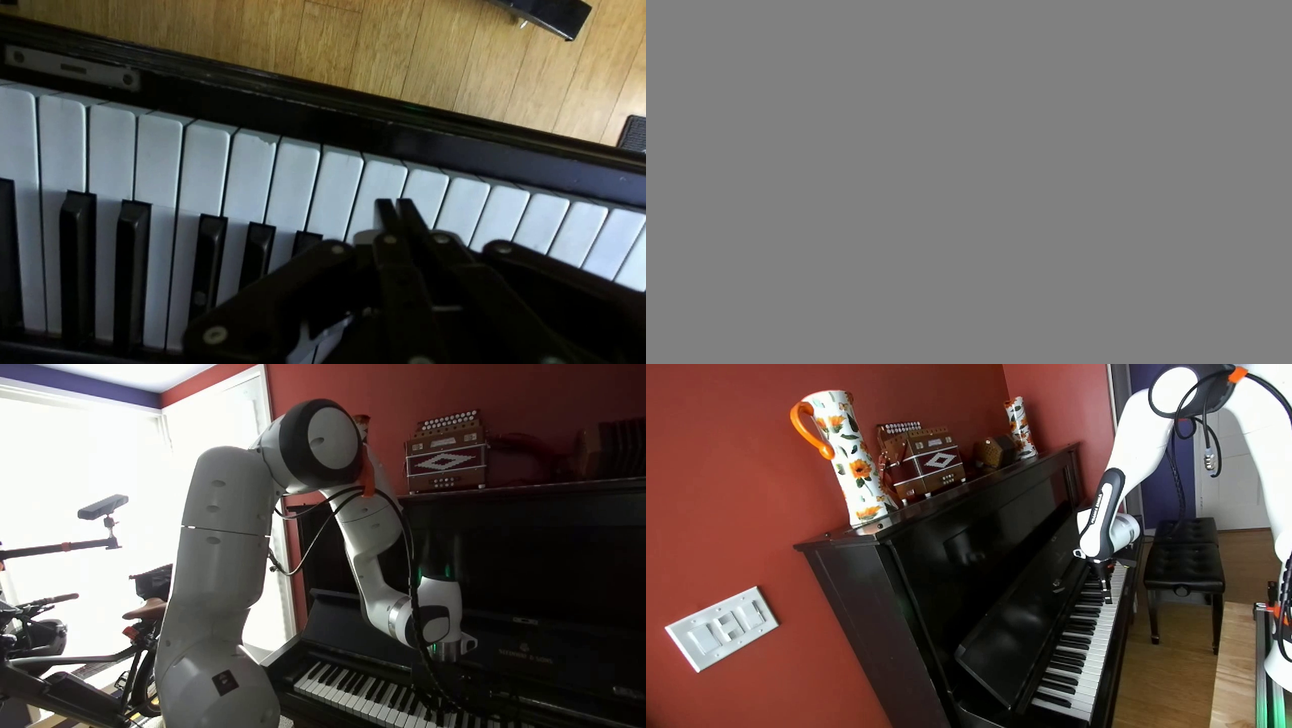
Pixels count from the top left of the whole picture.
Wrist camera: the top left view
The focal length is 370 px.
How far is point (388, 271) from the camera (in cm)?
10.2
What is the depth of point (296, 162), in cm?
19.5
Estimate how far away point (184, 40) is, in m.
0.869
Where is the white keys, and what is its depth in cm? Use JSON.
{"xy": [252, 167], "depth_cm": 19.5}
